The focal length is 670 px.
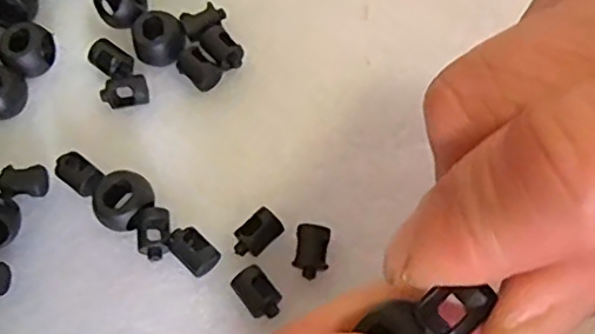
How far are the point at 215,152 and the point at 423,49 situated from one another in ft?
0.238

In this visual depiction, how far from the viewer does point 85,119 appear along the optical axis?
0.212 m

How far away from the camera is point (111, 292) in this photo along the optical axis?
193 millimetres

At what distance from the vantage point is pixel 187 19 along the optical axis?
217mm

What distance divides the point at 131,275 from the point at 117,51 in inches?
2.90

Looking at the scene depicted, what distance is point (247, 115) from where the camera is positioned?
21.1 cm

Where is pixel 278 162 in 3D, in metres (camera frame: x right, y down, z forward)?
(-0.006, -0.001, 0.204)

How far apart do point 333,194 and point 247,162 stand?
28mm

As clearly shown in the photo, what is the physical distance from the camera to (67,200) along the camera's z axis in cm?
20.2

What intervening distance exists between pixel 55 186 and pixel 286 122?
2.87 inches

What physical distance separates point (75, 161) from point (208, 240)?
50mm

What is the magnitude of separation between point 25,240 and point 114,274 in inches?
1.13

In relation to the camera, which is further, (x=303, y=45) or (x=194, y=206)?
(x=303, y=45)

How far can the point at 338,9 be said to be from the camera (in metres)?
0.222

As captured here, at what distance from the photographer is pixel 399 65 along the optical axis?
0.695ft

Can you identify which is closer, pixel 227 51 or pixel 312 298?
pixel 312 298

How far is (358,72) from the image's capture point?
21.3cm

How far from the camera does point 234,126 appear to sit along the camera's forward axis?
210 millimetres

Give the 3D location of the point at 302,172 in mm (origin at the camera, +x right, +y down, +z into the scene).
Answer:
(2, 2, 202)

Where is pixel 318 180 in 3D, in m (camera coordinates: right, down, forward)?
(0.006, 0.004, 0.200)

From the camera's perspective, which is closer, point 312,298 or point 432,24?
point 312,298
